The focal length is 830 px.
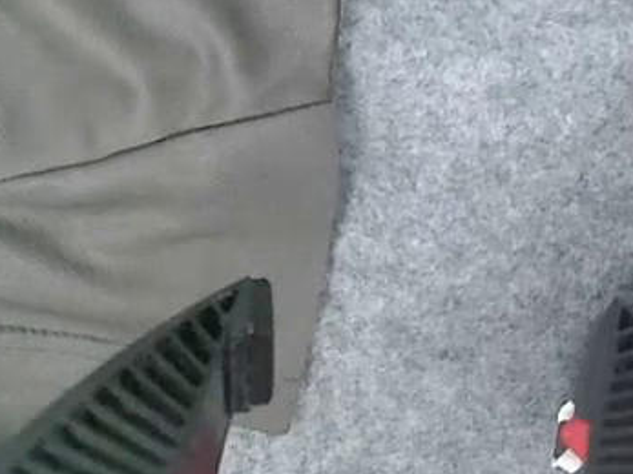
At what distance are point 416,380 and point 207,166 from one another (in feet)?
0.287

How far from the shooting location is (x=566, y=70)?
215 mm

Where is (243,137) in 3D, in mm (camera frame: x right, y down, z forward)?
(-19, -26, 218)

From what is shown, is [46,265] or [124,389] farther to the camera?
[46,265]

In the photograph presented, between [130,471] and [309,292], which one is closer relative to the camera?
[130,471]

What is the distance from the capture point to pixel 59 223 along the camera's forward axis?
0.227 m

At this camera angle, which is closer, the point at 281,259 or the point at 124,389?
the point at 124,389

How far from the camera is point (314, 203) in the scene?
0.226m

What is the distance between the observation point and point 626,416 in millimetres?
100

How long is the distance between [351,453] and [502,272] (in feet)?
0.233

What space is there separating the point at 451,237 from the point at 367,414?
2.34 inches

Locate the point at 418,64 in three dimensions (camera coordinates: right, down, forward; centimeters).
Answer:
(2.7, -4.5, 21.5)

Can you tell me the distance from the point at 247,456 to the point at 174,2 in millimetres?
135

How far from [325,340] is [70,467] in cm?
15.2

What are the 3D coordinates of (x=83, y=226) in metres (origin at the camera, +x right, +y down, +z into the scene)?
(-0.064, -0.003, 0.228)

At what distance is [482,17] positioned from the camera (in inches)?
8.30

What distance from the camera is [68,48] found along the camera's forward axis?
0.209 metres

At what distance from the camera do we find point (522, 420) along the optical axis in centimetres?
25.0

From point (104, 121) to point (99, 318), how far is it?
0.058 metres

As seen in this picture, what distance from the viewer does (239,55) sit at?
208 mm

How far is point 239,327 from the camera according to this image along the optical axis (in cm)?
12.4
